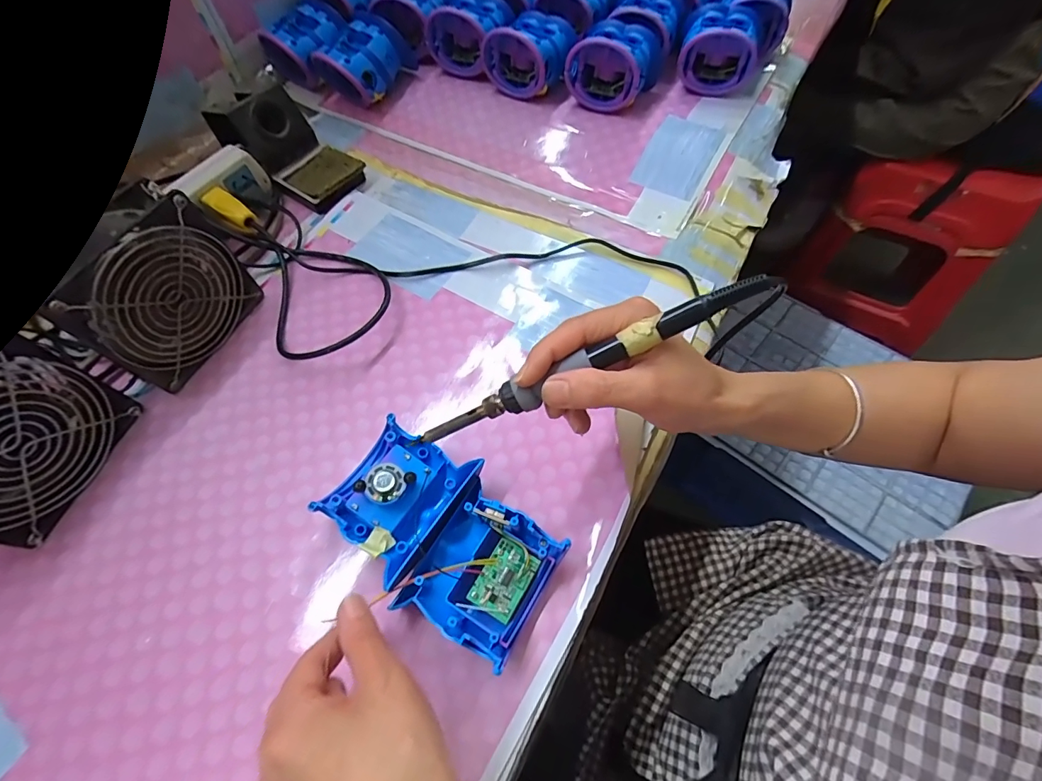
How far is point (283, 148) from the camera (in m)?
0.44
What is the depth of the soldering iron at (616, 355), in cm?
24.5
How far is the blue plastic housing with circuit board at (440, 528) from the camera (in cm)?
29.6
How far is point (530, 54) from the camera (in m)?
0.49
